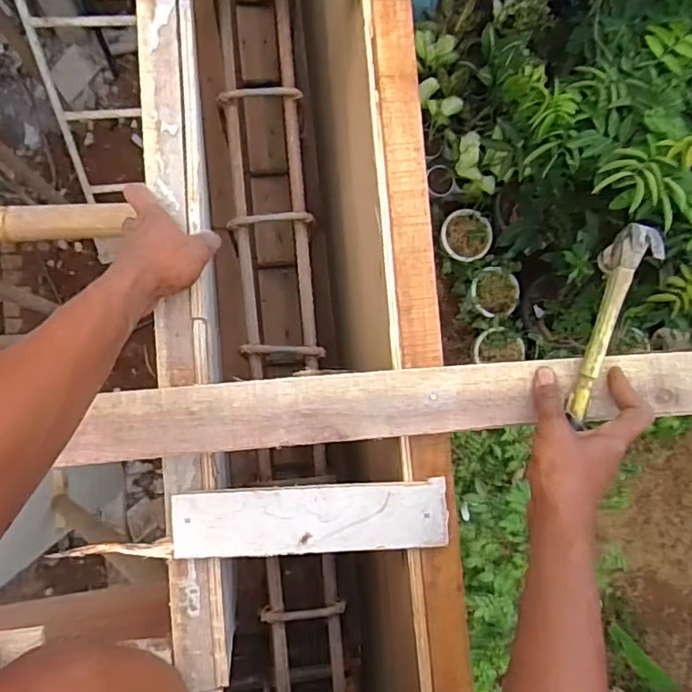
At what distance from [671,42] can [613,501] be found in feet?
4.965

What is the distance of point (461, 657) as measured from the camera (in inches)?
21.15

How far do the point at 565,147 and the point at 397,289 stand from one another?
1.553 metres

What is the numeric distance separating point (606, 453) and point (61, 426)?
1.308 feet

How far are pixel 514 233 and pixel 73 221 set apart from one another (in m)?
1.979

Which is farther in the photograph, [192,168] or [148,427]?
[192,168]

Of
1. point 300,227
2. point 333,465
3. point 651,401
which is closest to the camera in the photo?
point 651,401

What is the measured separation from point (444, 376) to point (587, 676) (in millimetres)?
248

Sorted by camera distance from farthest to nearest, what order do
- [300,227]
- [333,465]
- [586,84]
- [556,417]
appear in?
[586,84] > [333,465] > [300,227] > [556,417]

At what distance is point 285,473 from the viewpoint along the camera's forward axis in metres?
0.843

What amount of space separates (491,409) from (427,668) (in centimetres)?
25.1

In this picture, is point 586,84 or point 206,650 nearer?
point 206,650

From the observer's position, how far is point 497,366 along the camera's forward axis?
527 millimetres

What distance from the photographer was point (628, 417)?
49.8 cm

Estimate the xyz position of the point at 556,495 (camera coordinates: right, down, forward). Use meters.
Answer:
(0.159, 0.112, 0.433)

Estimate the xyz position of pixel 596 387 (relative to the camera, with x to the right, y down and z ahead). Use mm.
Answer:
(229, 38, 526)

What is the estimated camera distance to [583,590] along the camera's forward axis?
15.29 inches

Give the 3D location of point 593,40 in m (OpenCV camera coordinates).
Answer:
(1.060, -1.305, 2.463)

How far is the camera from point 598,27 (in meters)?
2.448

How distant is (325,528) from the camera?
537 millimetres

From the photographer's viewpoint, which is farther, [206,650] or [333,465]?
[333,465]

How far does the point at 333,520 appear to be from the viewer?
0.537 m

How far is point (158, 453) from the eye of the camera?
48.5 cm
